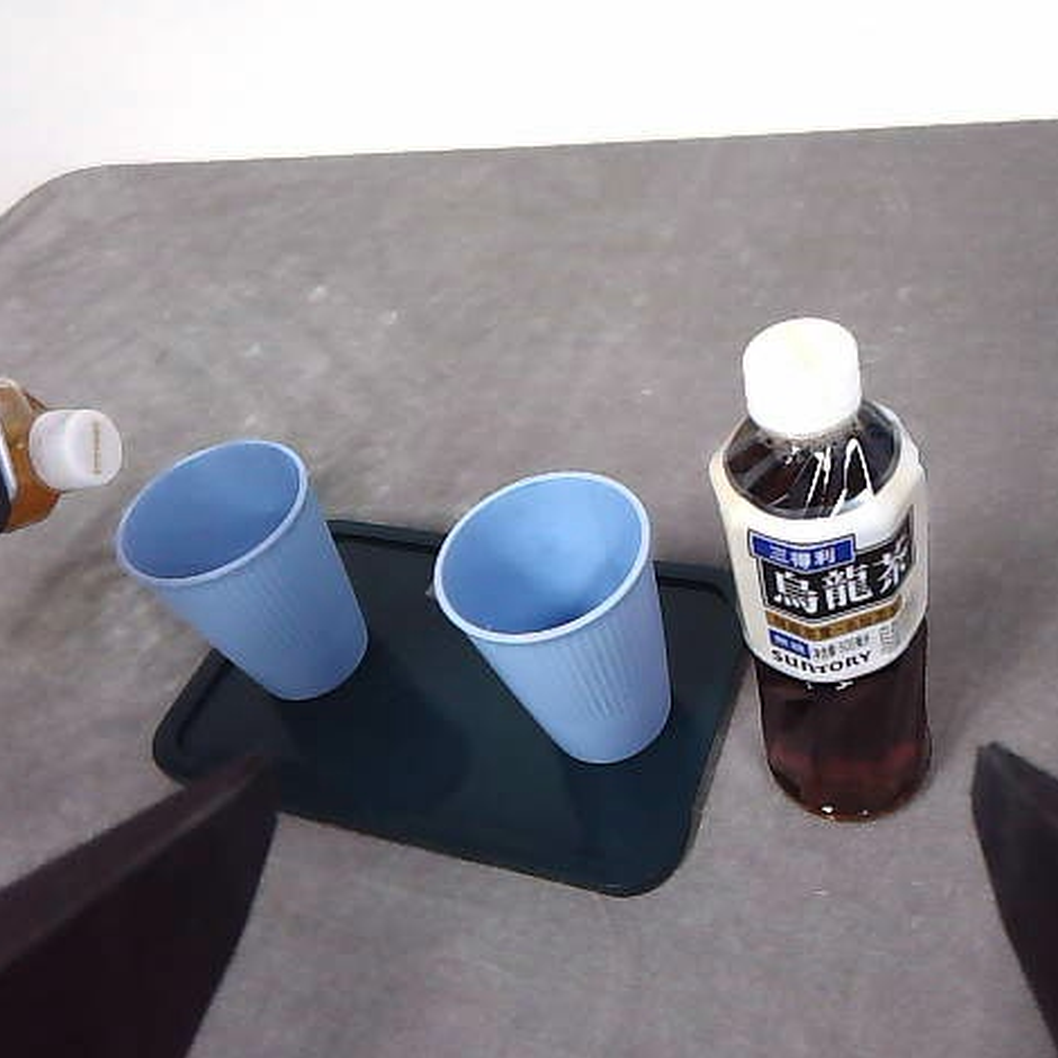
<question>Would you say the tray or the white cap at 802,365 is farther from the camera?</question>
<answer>That's the tray.</answer>
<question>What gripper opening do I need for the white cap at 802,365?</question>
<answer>30 millimetres</answer>
